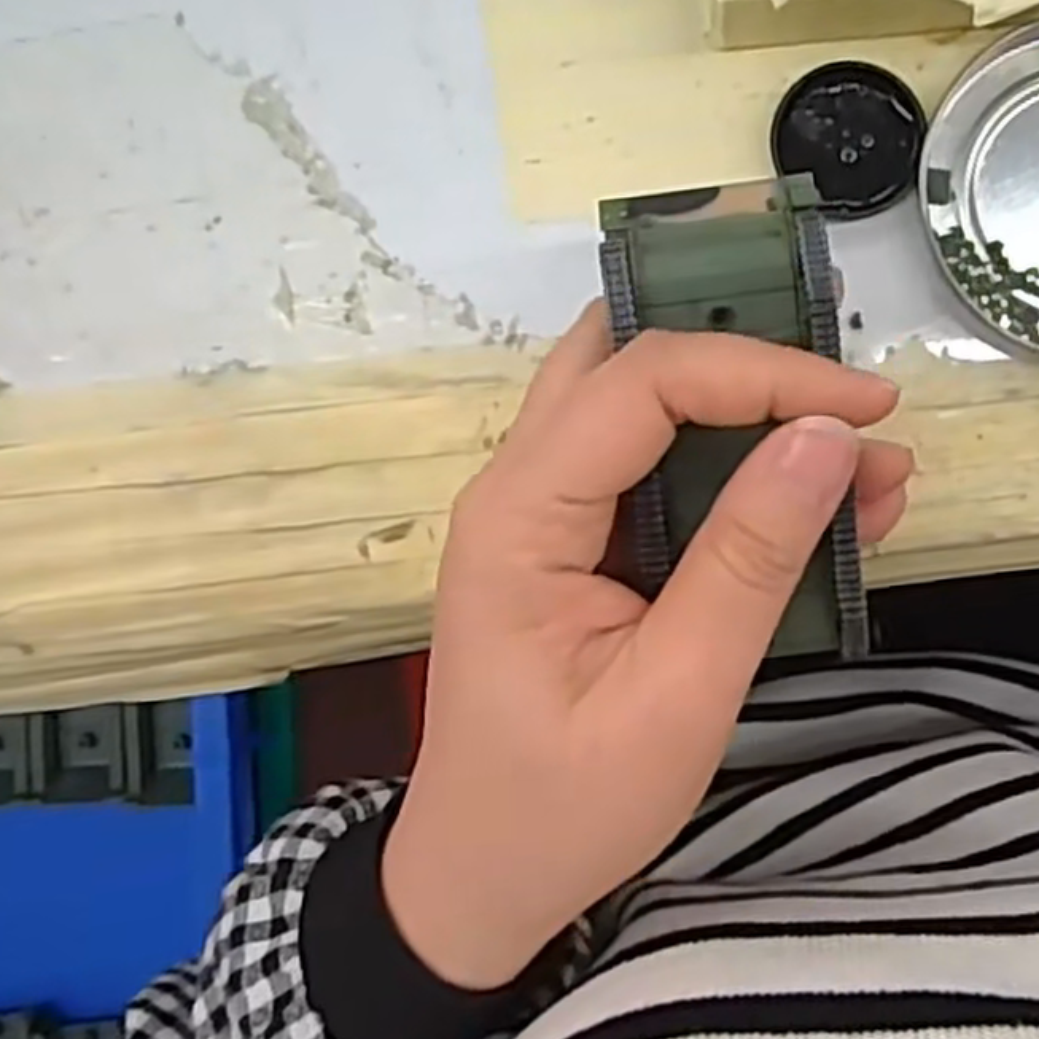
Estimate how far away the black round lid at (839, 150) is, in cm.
26.5
